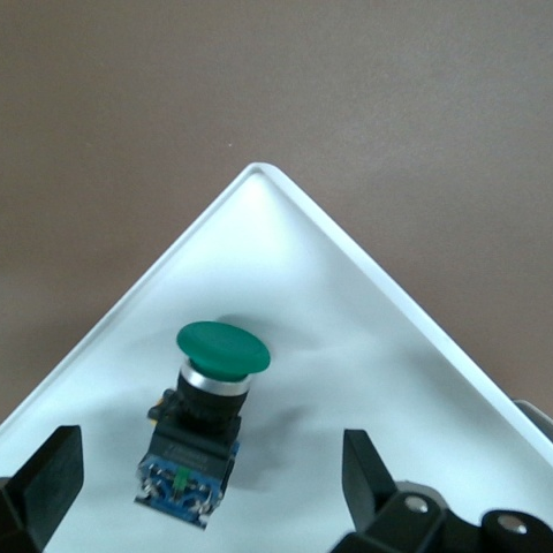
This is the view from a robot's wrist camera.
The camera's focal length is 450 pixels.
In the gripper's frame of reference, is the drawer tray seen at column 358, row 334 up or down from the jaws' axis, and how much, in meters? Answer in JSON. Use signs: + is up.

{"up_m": 0.025}

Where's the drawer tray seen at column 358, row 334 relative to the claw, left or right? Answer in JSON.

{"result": "right"}

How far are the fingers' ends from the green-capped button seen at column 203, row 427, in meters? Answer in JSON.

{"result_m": 0.033}

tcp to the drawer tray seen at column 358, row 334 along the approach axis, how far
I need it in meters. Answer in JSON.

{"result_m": 0.059}

